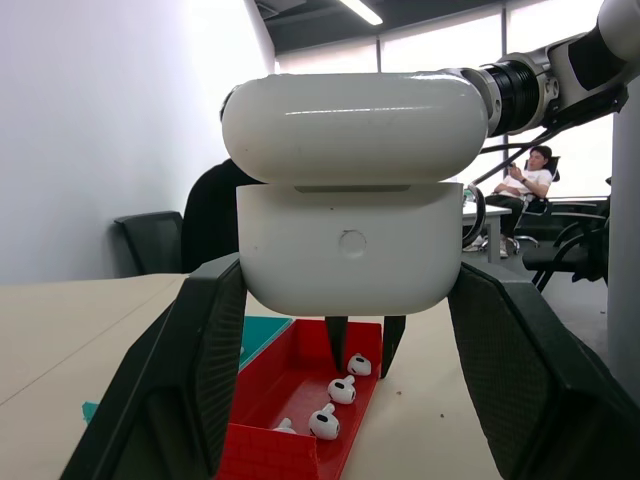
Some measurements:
Prompt: Any idea how far the lid at pixel (350, 125) is from point (396, 167)? Reply in plain English.
Response: Measured point to point, the lid at pixel (350, 125) and point (396, 167) are 1.2 cm apart.

Prompt: Any idea how far point (364, 391) is from point (509, 452)? Reply in plain English.
Response: Measured point to point, point (364, 391) and point (509, 452) are 25.4 cm apart.

Prompt: Any idea how far point (589, 36) is from point (309, 381)? Reply in plain English.
Response: Measured point to point, point (589, 36) and point (309, 381) are 36.5 cm apart.

